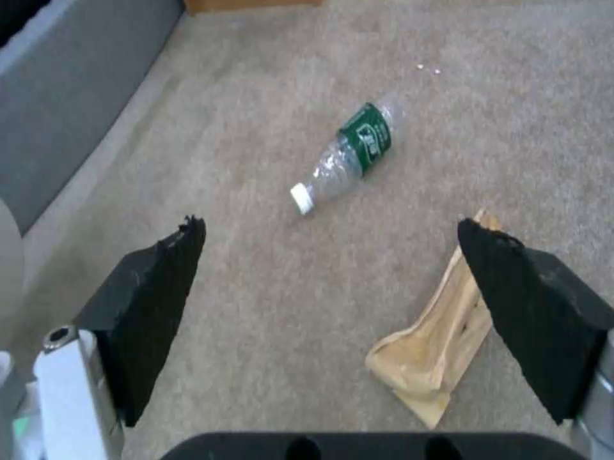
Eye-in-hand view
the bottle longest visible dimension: 0.22 meters.
